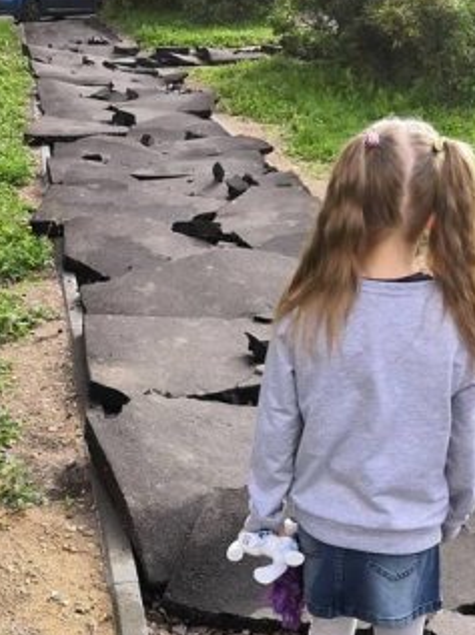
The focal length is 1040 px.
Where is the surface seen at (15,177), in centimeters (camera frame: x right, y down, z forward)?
(-211, -131, 1003)

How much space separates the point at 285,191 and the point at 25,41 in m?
12.7

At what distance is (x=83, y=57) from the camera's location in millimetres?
18594

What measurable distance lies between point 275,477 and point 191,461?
7.00 ft

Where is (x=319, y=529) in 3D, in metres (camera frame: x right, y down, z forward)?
(0.20, 0.51, 2.46)

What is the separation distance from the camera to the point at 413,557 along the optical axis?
8.02ft

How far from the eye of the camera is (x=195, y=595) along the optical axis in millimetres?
3748

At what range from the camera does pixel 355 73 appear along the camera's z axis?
15144 mm

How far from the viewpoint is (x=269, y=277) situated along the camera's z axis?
7.26 m

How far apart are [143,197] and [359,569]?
279 inches

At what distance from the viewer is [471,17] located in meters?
13.8

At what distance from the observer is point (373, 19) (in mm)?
14238

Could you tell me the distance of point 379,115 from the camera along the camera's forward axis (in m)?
13.9

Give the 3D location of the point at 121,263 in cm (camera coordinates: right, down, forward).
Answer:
(-82, -37, 741)

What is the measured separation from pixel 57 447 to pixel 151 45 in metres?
16.8

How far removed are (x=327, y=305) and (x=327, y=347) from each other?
0.32 feet

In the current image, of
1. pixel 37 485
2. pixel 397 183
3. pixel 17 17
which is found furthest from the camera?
pixel 17 17

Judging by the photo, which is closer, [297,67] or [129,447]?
[129,447]

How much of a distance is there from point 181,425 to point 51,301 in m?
2.29

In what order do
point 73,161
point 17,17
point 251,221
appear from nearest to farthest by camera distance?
point 251,221 → point 73,161 → point 17,17

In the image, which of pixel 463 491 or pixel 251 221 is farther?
pixel 251 221

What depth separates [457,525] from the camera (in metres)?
2.52

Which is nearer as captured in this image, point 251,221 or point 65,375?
point 65,375
